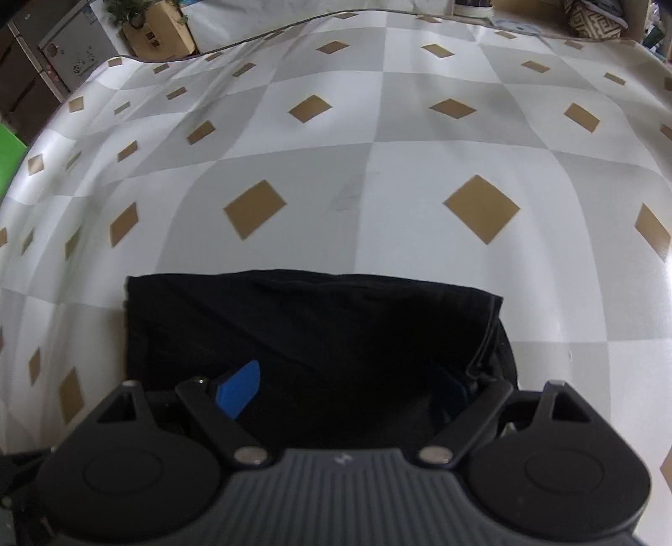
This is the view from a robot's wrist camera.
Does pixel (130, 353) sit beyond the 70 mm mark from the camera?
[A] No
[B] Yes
[B] Yes
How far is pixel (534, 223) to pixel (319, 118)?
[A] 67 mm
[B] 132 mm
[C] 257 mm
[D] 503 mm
[C] 257 mm
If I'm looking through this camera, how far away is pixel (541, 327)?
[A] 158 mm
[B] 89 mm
[A] 158 mm
